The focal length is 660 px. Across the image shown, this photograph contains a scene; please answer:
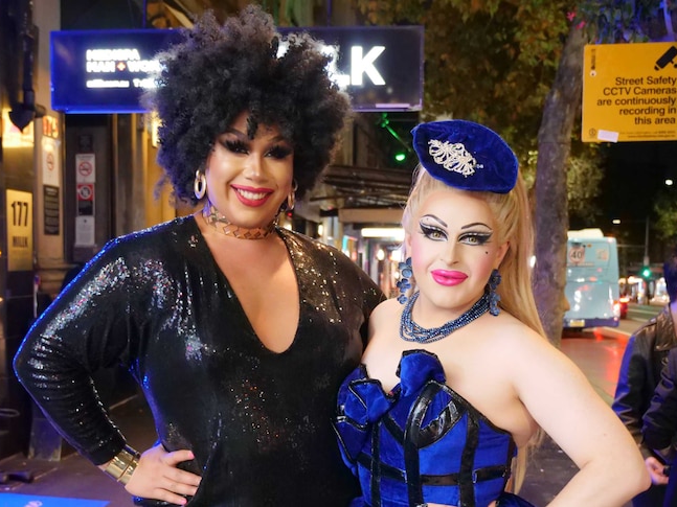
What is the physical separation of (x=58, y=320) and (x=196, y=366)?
409 millimetres

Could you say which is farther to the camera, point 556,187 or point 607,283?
point 607,283

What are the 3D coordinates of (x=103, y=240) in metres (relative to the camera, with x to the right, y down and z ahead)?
(-2.60, -0.14, 7.24)

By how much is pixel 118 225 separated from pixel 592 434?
6.94 meters

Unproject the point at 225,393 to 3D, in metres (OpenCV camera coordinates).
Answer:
(-0.30, 0.38, 1.77)

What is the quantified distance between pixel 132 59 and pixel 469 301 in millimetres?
3965

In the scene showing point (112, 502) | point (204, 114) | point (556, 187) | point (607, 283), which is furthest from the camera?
point (607, 283)

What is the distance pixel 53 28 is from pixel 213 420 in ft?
18.8

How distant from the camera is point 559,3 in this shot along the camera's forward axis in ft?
24.2

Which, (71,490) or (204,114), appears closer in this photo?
(204,114)

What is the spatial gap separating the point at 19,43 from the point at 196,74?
446cm

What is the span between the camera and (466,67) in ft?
31.6

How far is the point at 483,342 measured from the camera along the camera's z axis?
171cm

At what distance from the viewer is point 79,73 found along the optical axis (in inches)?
196

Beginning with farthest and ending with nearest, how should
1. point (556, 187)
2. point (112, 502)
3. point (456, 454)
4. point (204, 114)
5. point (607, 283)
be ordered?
point (607, 283) → point (556, 187) → point (112, 502) → point (204, 114) → point (456, 454)

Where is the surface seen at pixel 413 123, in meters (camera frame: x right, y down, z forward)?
(2.04, -3.53, 18.10)

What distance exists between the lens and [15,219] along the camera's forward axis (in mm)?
5674

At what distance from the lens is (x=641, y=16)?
5.66 m

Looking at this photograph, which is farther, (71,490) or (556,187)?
(556,187)

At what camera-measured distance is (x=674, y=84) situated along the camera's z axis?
5.11 m

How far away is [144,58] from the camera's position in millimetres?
4930

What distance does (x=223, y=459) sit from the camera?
1786 millimetres

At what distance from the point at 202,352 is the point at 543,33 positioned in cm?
723
